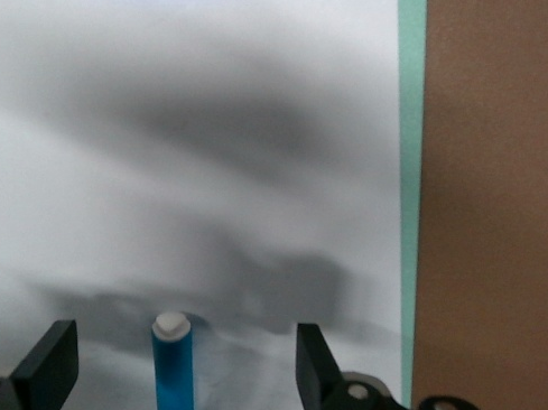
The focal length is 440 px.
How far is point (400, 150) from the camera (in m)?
0.155
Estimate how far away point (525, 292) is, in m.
0.168
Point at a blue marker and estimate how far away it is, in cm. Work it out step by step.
Location: (173, 380)
Opposite edges: (154, 380), (192, 379)
Apparent span = √((192 - 154)² + (380 - 379)²) = 38 px
Actual span ≈ 1.5 cm
Distance = focal length · actual span / apparent span = 440 · 1.5 / 38 = 17.4 cm
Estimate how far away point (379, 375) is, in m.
0.181
